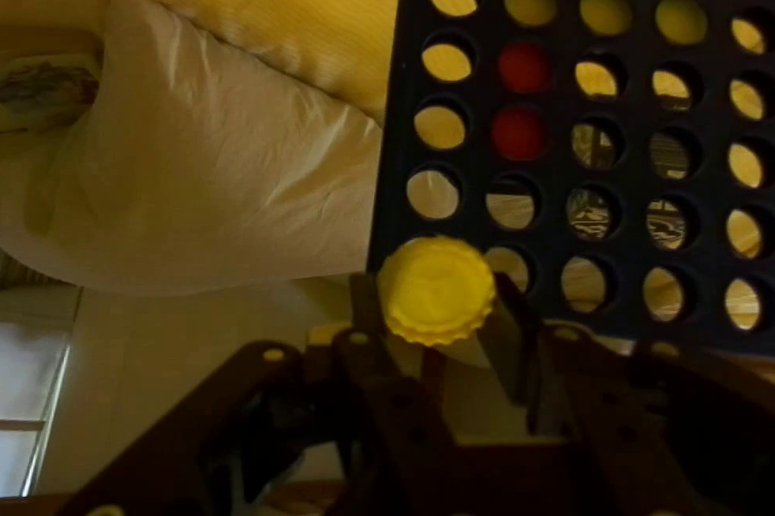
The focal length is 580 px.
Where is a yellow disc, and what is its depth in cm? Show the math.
Pixel: (436, 278)
Endpoints: (379, 297), (493, 283)
Size in pixels = √((493 − 379)² + (297 − 283)²) = 115 px
Physical size ≈ 3.0 cm
Depth = focal length × physical size / size in pixels = 580 × 3.0 / 115 = 15.1 cm
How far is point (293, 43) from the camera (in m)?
0.49
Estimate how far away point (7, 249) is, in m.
0.69
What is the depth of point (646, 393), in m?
0.12
